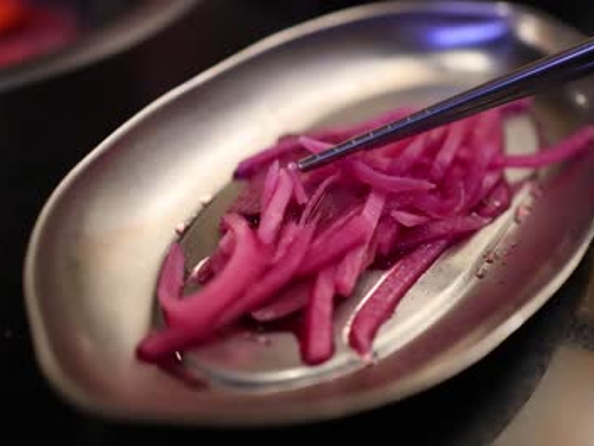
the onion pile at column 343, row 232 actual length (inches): 4.5
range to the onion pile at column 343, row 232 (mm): 306
